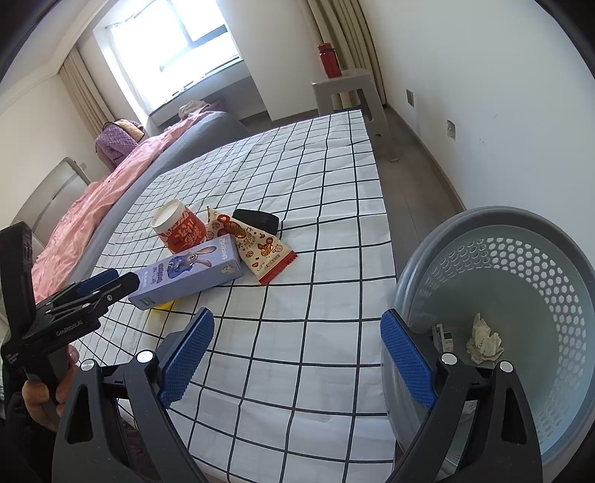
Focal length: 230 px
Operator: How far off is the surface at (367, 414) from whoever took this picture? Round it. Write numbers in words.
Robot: thirteen centimetres
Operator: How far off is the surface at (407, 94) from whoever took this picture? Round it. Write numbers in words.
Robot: ninety-one centimetres
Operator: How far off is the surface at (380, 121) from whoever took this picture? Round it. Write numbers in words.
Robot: ninety centimetres
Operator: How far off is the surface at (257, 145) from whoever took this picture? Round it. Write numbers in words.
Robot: fifty-one centimetres
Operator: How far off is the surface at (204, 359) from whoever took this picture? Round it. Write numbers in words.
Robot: twenty centimetres
